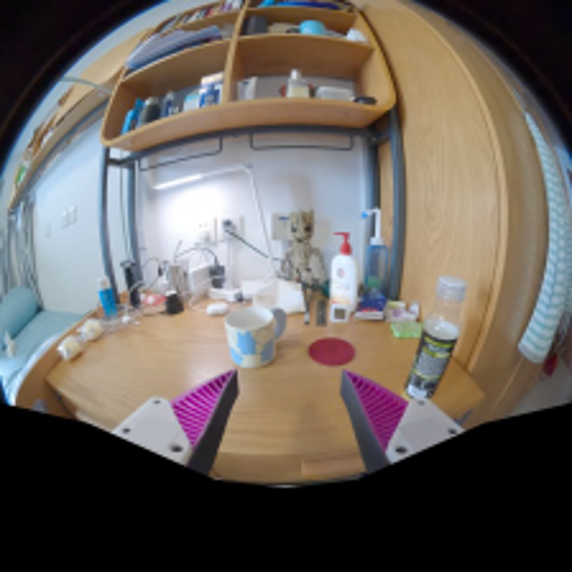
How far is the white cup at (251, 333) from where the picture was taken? The camera is 33.6 centimeters from the white cup at (251, 333).
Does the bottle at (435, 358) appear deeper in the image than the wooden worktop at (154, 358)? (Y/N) N
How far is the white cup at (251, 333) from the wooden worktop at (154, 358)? I get 23.0 centimeters.
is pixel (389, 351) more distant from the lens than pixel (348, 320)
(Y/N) N
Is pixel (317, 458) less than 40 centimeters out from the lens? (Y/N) Y
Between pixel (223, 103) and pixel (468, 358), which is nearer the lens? Pretty sure it's pixel (468, 358).
